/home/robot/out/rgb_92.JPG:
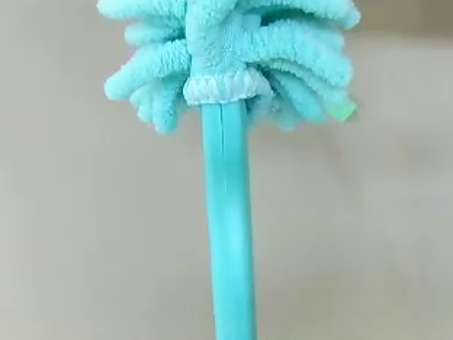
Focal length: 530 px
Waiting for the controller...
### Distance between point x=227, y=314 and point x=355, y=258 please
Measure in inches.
Roughly 9.0 in.

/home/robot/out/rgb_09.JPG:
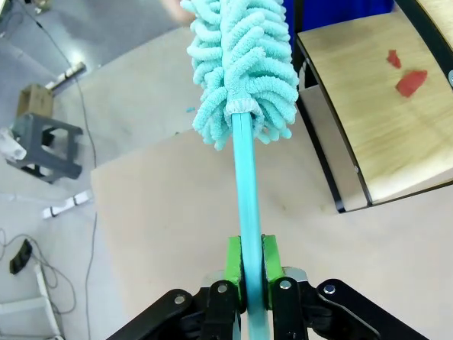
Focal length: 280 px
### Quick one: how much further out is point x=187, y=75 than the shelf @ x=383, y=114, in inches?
Roughly 49.8 in.

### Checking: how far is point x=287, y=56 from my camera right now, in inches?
Roughly 5.4 in.

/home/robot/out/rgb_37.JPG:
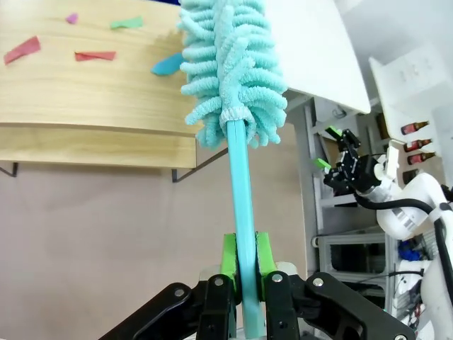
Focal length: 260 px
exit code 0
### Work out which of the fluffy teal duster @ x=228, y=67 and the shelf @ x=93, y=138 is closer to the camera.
The fluffy teal duster.

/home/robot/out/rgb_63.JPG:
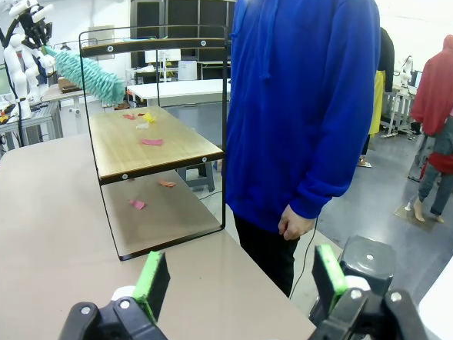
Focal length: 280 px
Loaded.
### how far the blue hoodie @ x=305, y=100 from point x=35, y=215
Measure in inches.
Roughly 25.5 in.

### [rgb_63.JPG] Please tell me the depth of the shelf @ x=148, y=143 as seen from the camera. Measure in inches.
Roughly 19.5 in.

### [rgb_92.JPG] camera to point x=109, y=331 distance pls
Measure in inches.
Roughly 14.7 in.

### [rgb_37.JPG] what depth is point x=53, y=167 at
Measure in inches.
Roughly 19.2 in.

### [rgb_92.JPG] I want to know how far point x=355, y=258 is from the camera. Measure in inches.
Roughly 13.1 in.

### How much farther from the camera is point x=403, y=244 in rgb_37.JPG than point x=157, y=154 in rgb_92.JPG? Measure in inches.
39.1 in.

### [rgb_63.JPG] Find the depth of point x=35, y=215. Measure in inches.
Roughly 20.9 in.

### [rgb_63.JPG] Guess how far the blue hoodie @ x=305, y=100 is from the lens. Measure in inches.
Roughly 20.1 in.

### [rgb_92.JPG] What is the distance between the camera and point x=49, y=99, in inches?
Roughly 15.4 in.

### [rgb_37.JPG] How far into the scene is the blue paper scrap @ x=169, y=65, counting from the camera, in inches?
Roughly 11.3 in.

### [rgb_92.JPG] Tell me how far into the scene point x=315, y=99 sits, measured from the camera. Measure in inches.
Roughly 5.6 in.

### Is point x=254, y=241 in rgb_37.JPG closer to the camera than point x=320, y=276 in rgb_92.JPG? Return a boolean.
True

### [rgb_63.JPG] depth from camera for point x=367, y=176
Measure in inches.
Roughly 101.5 in.

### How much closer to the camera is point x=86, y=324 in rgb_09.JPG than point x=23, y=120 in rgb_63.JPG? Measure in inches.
16.2 in.

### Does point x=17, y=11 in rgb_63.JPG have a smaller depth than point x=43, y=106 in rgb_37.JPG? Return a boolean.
False

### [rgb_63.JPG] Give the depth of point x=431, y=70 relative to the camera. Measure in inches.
Roughly 60.2 in.

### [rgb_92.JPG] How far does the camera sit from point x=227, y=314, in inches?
Roughly 4.8 in.

